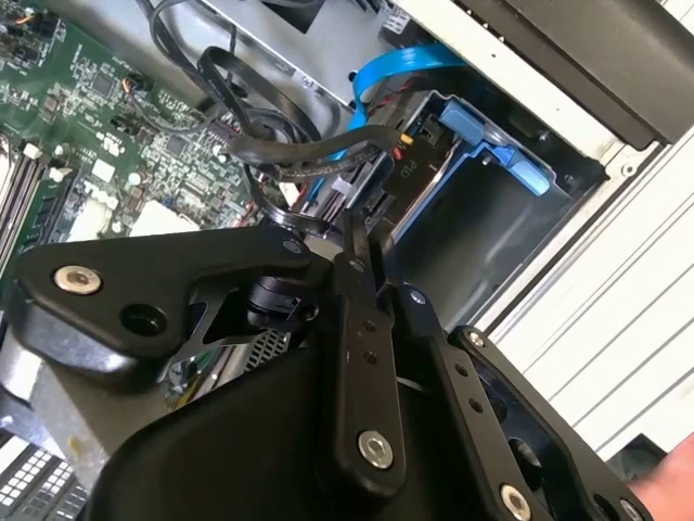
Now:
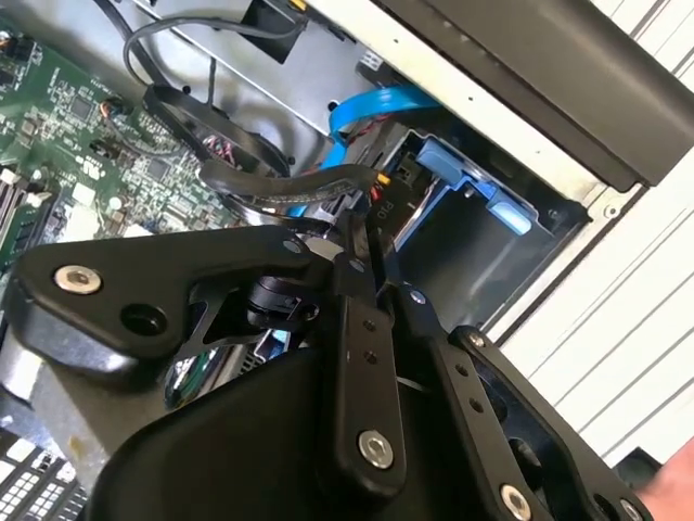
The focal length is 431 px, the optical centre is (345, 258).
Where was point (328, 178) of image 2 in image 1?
[353, 139]
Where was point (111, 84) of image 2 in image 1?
[131, 60]
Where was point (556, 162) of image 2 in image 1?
[576, 119]
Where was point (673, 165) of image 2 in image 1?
[691, 122]
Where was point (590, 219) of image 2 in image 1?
[607, 177]
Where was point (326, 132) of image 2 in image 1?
[346, 102]
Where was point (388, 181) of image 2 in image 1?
[412, 141]
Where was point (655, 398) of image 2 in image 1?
[664, 382]
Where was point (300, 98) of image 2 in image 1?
[321, 68]
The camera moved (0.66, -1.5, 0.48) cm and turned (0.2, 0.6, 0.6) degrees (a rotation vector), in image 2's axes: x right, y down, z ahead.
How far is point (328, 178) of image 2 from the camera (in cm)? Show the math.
In image 1: (353, 139)
Lens distortion: small
With the camera's turn undone = (353, 139) rotated by (-0.2, -0.6, -0.6) degrees = (347, 141)
Disparity in y = 141 - 178 = -37 px
Pixels from centre = 141 - 258 = -117 px
Depth = (focal length * move down - pixels from centre * move ahead) / disparity = (431 * (-1.5) - (-117) * 0.48) / (-37) = (-646.5 - (-56.16)) / (-37) = -590.34 / (-37) = 16.0 cm
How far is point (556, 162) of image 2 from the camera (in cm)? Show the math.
In image 1: (576, 119)
Lens distortion: small
With the camera's turn undone = (576, 119) rotated by (-0.2, -0.6, -0.6) degrees = (569, 119)
Disparity in y = 119 - 162 = -43 px
Pixels from centre = 119 - 258 = -139 px
Depth = (focal length * move down - pixels from centre * move ahead) / disparity = (431 * (-1.5) - (-139) * 0.48) / (-43) = (-646.5 - (-66.72)) / (-43) = -579.78 / (-43) = 13.5 cm
